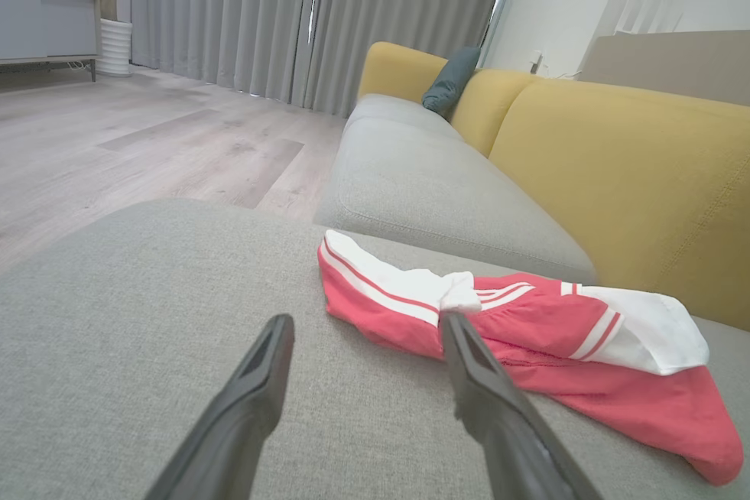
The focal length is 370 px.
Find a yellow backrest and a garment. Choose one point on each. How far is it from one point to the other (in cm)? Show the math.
Yellow backrest: at (697, 188), depth ~ 60.6 cm
Garment: at (554, 331), depth ~ 28.7 cm
Offset across the image ~ 46.1 cm
Depth offset = 60.6 - 28.7 = 31.9 cm
Straight-line distance = sqrt(offset across the image**2 + depth offset**2) = sqrt(46.1**2 + 31.9**2) = 56.1 cm
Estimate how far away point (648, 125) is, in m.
0.748
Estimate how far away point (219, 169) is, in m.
1.609
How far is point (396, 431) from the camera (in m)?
0.234
